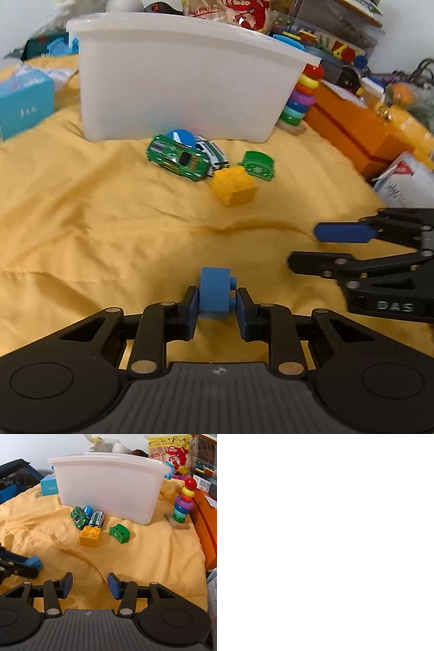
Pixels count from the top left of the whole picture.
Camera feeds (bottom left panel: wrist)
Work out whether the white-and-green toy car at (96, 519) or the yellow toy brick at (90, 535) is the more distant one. white-and-green toy car
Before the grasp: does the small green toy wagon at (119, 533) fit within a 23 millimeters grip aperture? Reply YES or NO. NO
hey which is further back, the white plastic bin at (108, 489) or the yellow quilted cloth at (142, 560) white plastic bin
